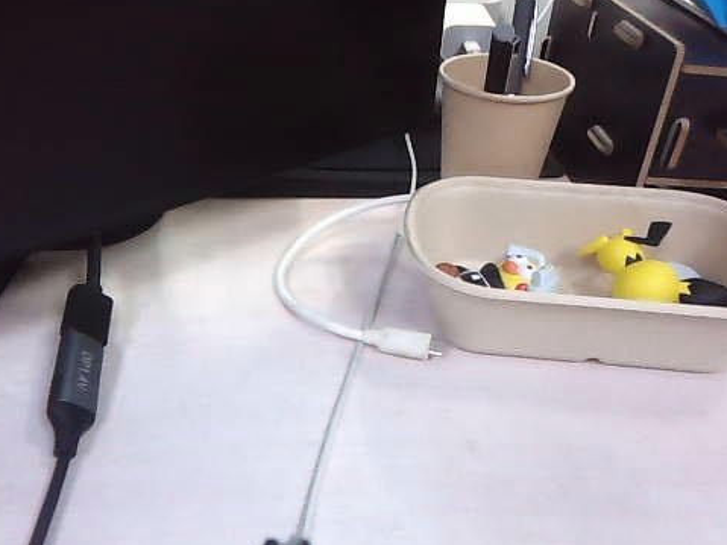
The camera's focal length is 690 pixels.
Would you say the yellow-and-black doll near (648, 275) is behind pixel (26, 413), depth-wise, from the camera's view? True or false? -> true
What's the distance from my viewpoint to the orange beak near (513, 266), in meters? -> 0.344 meters
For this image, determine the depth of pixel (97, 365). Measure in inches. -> 11.7 inches
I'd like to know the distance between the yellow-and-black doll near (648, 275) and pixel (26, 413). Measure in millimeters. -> 294 millimeters
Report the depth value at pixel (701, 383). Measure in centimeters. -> 32.5 centimeters
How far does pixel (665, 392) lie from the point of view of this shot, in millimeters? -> 317 millimeters
